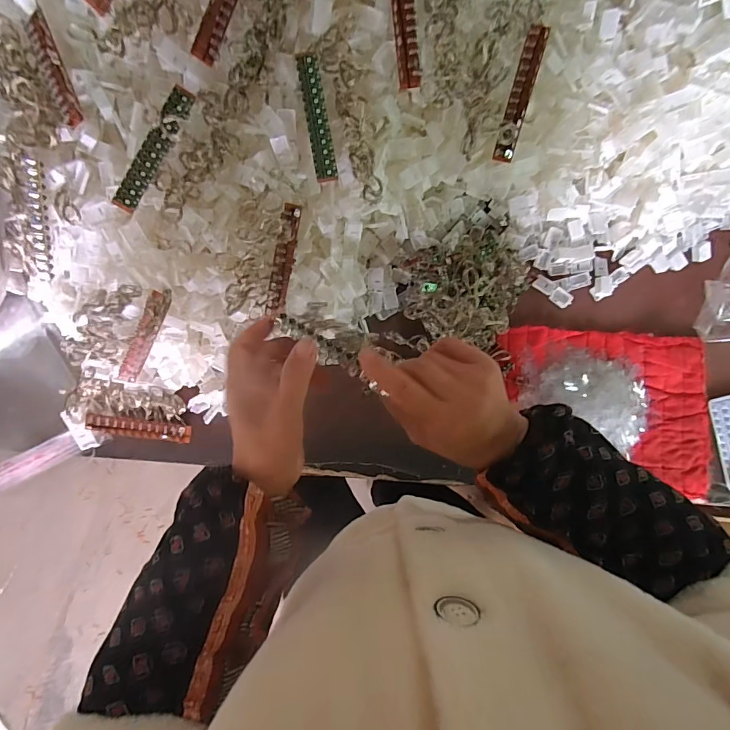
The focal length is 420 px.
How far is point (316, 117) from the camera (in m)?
0.409
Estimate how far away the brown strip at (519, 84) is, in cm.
44.5
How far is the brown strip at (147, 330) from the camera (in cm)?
47.2
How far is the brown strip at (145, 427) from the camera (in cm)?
53.5
